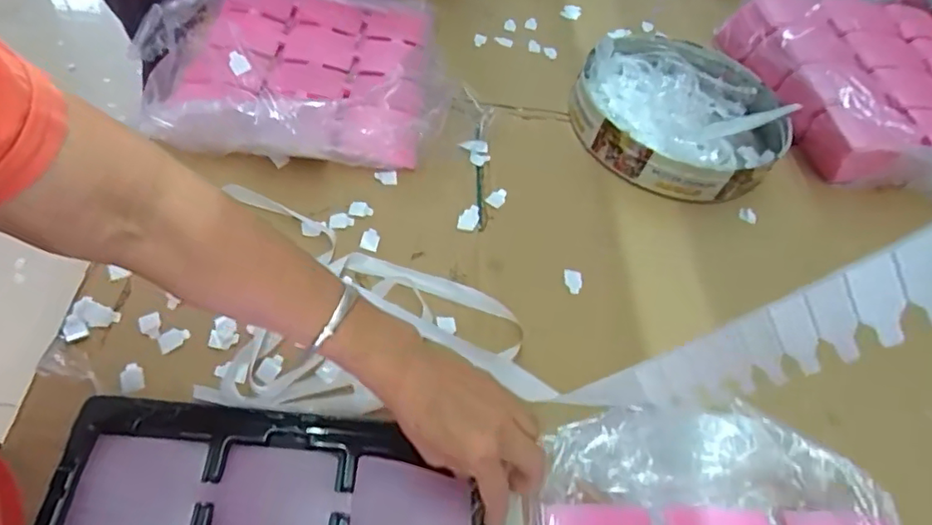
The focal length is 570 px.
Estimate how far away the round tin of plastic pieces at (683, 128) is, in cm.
75.3
